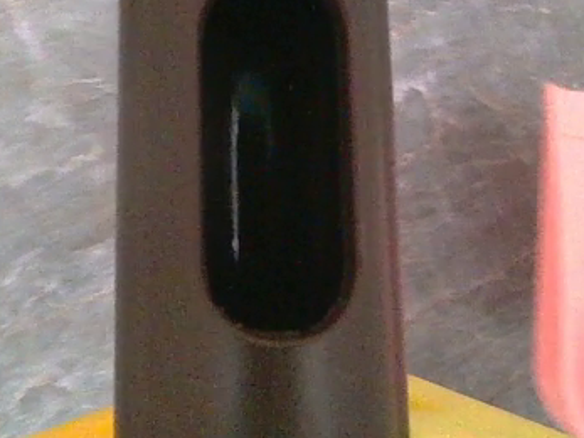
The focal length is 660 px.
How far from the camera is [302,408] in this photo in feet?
0.176

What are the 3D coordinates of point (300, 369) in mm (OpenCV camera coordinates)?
(1, 12, 53)

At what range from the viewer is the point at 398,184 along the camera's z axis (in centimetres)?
27.5

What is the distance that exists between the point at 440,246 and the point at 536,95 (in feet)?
0.255

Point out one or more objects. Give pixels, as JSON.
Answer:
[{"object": "dark brown hand brush", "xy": [249, 177]}]

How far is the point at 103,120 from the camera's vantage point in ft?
0.783

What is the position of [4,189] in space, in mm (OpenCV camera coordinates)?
(-104, -11, 233)

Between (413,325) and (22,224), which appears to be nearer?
(22,224)

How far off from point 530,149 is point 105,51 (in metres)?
0.183

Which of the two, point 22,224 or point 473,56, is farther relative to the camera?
point 473,56

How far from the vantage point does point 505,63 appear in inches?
11.02

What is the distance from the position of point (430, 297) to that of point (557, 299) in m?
0.078

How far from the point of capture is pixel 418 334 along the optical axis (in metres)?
0.288

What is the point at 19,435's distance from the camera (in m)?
0.249

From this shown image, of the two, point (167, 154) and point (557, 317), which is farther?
point (557, 317)

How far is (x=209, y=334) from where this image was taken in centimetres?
5.3

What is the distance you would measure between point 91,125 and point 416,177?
13.2 centimetres

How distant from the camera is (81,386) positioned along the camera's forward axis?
25.2 cm
